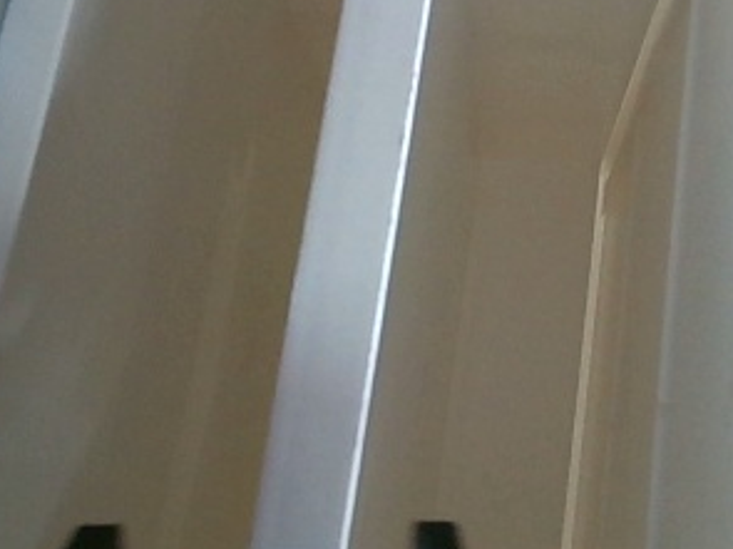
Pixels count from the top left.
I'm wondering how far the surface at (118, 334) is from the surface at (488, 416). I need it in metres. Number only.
0.254
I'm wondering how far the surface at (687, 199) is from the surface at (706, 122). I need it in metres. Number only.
0.019
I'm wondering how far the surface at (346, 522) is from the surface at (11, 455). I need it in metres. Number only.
0.074
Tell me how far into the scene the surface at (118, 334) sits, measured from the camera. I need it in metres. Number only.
0.203
